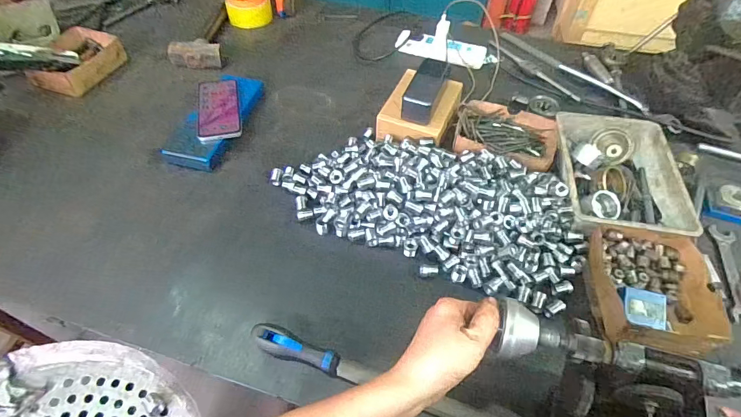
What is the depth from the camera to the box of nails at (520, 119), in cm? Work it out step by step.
Edges: (457, 123), (557, 147)
Physical size across the view ≈ 18.7 cm
Size in pixels = √((557 - 457)² + (147 - 123)²) = 103 px
Focal length ≈ 400 px
Distance = focal length · physical size / size in pixels = 400 · 18.7 / 103 = 72.6 cm
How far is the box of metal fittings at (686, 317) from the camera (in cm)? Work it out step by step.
Edges: (587, 295), (721, 295)
Physical size across the view ≈ 18.5 cm
Size in pixels = 721 - 587 = 134 px
Distance = focal length · physical size / size in pixels = 400 · 18.5 / 134 = 55.2 cm
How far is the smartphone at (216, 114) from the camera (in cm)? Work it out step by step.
Edges: (218, 80), (218, 140)
Physical size across the view ≈ 11.2 cm
Size in pixels = 140 - 80 = 60 px
Distance = focal length · physical size / size in pixels = 400 · 11.2 / 60 = 74.7 cm
